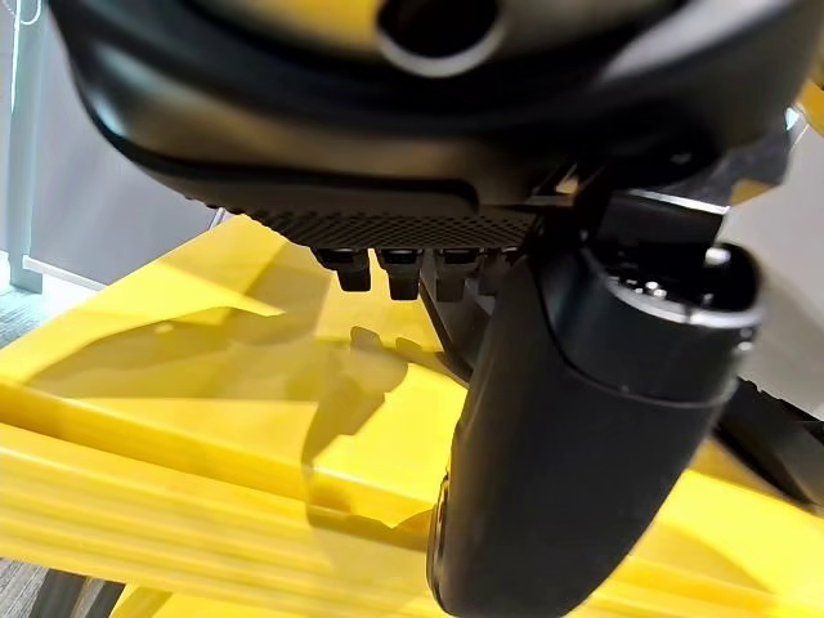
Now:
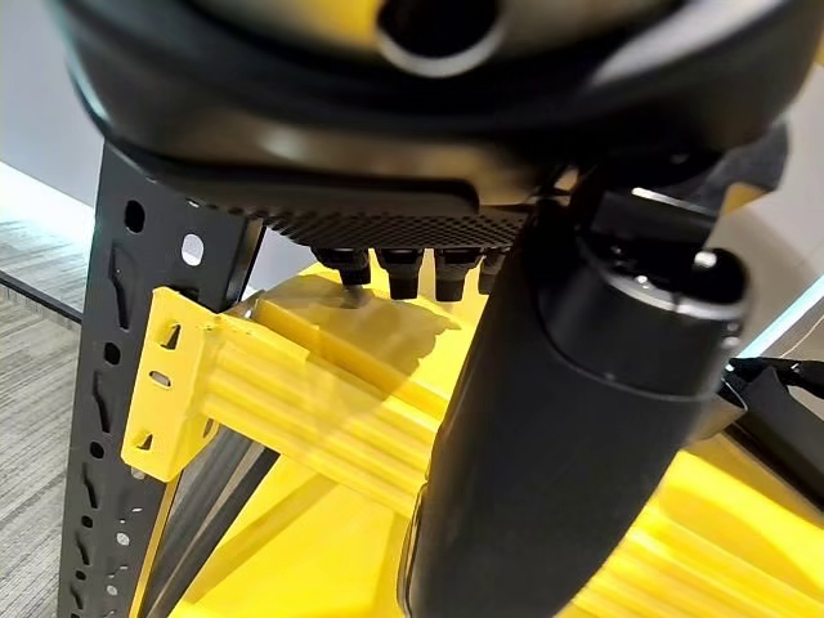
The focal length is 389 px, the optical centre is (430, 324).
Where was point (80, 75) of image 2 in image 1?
on the gripper
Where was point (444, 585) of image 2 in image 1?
on the gripper
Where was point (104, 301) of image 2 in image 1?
out of view
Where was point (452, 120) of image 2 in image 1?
on the gripper
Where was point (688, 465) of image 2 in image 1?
hidden
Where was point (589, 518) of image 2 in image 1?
on the gripper
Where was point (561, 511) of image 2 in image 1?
on the gripper
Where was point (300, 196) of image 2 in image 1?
on the gripper
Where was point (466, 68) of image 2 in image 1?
on the gripper
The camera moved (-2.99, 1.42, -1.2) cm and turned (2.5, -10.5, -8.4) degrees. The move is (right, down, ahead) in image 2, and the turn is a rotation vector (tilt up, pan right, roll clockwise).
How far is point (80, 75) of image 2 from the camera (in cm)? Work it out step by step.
Match in image 1: it moves with the camera, so can't triangulate
Estimated depth ≈ 4.7 cm
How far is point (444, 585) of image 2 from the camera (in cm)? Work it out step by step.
Match in image 1: it moves with the camera, so can't triangulate
Estimated depth ≈ 8.0 cm
